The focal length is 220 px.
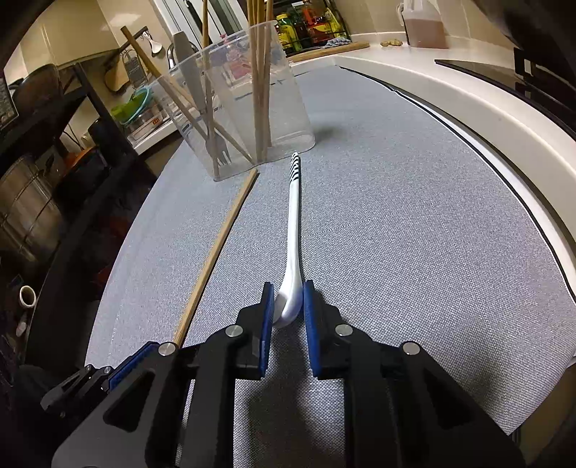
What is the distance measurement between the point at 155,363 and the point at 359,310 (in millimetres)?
101

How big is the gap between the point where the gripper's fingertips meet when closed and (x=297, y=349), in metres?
0.032

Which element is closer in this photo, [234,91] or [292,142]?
[234,91]

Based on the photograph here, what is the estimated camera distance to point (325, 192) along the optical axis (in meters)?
0.182

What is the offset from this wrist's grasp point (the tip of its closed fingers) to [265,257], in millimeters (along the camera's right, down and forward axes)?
(-17, -21, 31)

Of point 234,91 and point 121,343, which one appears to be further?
point 234,91

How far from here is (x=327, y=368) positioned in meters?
0.064

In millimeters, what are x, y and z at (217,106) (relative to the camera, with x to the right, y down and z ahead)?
(-76, -140, 201)

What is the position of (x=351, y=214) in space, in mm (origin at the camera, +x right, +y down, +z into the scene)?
(47, -15, 156)

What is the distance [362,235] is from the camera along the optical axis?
0.465 ft

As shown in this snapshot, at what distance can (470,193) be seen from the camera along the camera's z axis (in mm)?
125

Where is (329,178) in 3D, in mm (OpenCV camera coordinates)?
(38, -52, 192)

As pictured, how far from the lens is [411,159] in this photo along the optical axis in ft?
0.559

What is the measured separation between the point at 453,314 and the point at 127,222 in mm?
953

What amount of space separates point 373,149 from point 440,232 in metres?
0.116

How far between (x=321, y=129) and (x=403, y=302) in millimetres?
238

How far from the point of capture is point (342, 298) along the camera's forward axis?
120mm

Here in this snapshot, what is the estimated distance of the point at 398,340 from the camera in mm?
93

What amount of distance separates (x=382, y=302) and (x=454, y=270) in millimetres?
50

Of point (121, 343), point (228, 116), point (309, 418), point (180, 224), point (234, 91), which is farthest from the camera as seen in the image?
point (180, 224)

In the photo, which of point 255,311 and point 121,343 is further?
point 121,343

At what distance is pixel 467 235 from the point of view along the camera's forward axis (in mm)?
109

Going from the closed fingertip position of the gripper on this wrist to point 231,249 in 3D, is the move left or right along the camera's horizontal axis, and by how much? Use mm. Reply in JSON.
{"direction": "left", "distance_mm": 47}

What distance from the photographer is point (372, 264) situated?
0.126m

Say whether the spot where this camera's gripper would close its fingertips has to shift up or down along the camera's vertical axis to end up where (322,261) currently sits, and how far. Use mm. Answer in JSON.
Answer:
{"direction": "up", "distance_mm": 20}

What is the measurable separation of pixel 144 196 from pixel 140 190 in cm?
3.0

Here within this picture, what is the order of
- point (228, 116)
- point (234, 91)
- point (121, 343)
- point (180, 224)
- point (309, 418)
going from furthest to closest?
point (180, 224)
point (228, 116)
point (234, 91)
point (121, 343)
point (309, 418)
